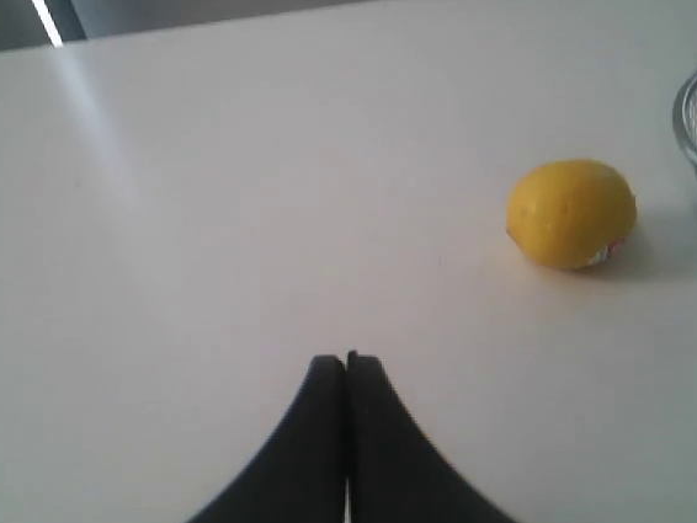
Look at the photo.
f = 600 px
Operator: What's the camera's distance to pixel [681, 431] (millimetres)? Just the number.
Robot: 255
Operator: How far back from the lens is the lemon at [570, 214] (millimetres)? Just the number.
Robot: 295
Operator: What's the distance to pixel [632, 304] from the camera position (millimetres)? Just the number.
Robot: 307
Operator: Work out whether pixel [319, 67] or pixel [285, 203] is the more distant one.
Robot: pixel [319, 67]
